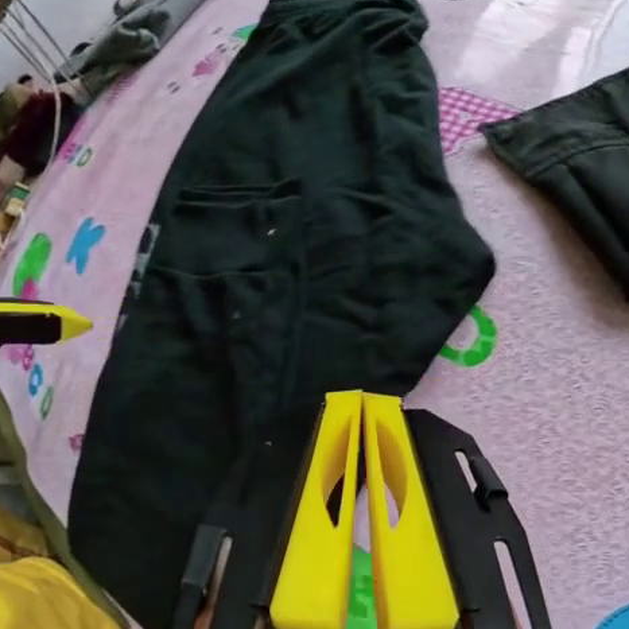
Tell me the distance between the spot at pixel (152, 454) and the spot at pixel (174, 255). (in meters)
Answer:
Close to 0.167m.
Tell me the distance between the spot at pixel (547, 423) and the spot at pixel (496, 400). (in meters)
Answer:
Close to 0.033m.
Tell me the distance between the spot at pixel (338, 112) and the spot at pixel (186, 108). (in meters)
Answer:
Close to 0.261m.
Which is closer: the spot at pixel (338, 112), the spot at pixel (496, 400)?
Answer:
Should be the spot at pixel (496, 400).
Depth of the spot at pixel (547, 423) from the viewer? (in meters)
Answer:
Estimated at 0.181m.
